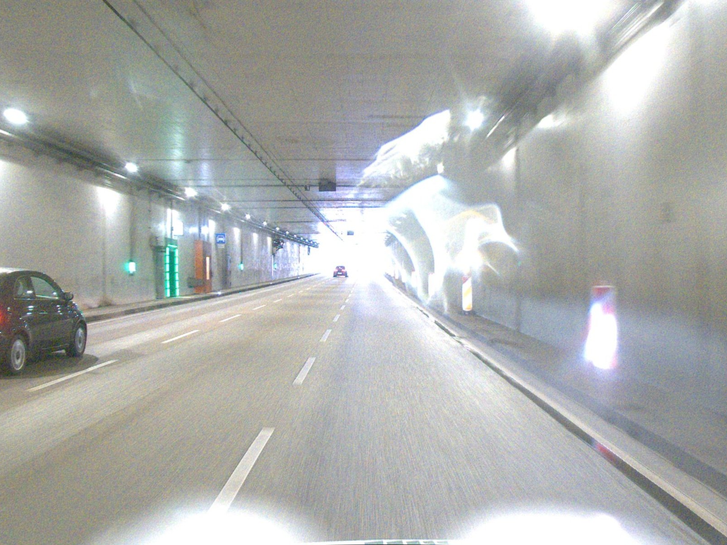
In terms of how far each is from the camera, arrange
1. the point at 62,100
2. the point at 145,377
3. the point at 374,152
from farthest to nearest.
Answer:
the point at 374,152 > the point at 62,100 > the point at 145,377

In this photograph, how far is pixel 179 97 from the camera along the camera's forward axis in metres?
16.4

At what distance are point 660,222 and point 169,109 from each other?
12251mm

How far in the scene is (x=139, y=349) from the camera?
14189mm

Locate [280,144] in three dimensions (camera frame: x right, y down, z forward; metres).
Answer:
(-2.53, -3.74, 22.48)

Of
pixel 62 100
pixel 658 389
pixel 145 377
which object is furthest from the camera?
pixel 62 100

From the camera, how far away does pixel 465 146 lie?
23.0m

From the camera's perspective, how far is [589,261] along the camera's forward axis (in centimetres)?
1154

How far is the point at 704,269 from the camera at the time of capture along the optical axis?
7.58 m

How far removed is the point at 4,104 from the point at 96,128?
3137 mm

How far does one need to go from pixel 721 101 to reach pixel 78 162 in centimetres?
2021

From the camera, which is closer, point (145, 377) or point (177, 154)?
point (145, 377)

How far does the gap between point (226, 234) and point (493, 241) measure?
26.5 meters

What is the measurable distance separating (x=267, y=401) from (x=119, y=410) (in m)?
1.62

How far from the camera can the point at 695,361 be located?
7.78 metres

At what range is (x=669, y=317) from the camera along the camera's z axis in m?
8.51

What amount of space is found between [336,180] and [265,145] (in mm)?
9492

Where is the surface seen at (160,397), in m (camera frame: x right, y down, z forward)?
(-2.46, 1.43, 8.95)

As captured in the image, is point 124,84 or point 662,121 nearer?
point 662,121

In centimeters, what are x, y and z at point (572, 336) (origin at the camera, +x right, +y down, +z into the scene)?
(358, 104, 1250)

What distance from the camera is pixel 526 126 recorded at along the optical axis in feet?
52.2

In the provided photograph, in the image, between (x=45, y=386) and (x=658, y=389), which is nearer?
(x=658, y=389)

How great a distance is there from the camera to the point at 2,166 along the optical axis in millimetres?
18370
